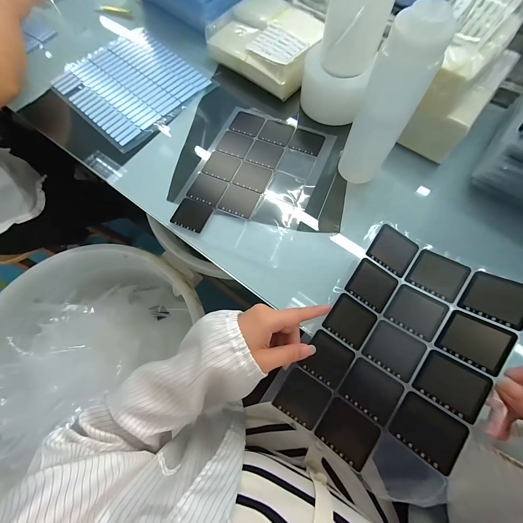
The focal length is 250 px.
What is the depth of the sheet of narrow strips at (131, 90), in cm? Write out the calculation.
Edges: (88, 54), (167, 125)
Actual size ≈ 21.9 cm
Size in the image = √((167 − 88)² + (125 − 54)²) = 106 px
Depth = focal length × actual size ÷ size in the image = 250 × 21.9 ÷ 106 = 51.7 cm
